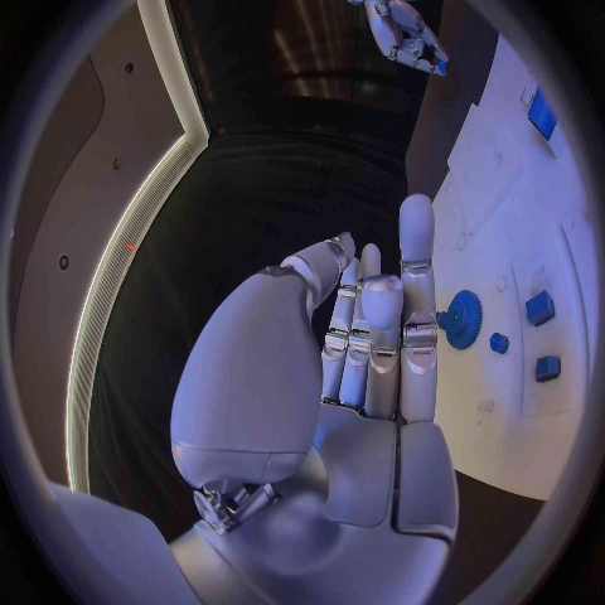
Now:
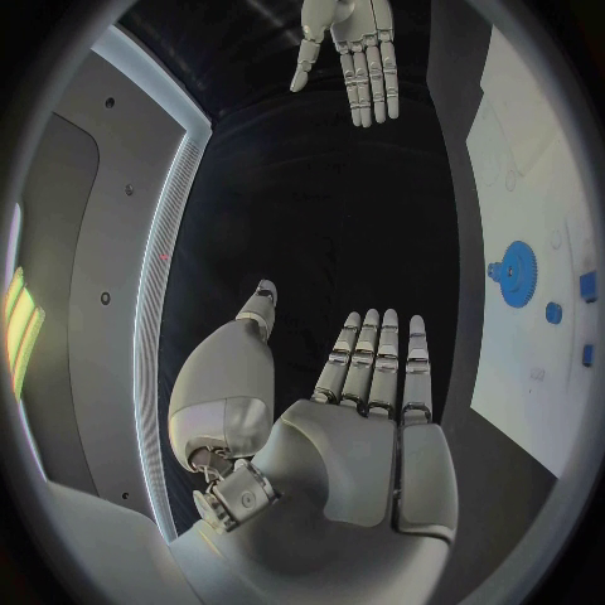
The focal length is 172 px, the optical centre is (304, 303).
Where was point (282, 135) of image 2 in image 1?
[270, 170]
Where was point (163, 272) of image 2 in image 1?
[124, 262]
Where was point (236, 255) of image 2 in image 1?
[201, 268]
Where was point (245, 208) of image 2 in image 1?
[219, 226]
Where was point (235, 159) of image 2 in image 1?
[221, 177]
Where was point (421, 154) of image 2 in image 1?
[390, 218]
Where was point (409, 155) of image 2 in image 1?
[379, 217]
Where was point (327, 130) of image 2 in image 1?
[310, 178]
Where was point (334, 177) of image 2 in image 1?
[308, 221]
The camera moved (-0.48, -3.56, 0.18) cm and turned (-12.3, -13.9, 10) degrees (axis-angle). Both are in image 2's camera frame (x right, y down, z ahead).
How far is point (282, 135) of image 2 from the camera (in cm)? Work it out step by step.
Same point in image 1: (270, 170)
Lens distortion: too large to triangulate
Estimated depth ~ 74.4 cm
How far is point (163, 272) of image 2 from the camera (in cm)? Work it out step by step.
Same point in image 1: (124, 262)
Lens distortion: too large to triangulate
Estimated depth ~ 96.4 cm
